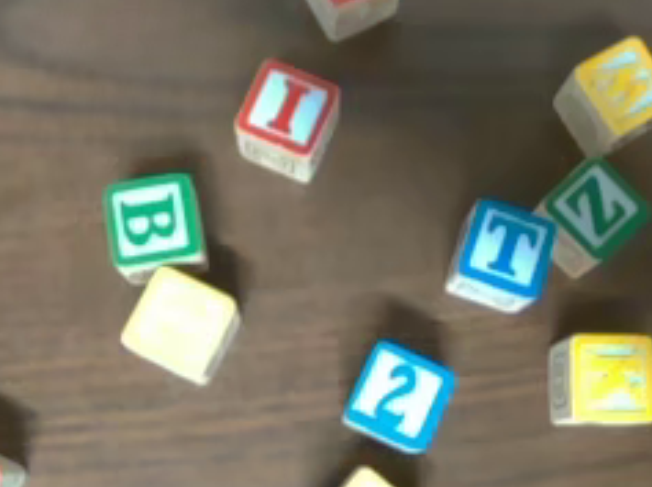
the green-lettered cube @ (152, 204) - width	32 millimetres.
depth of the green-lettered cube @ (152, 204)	309 millimetres.
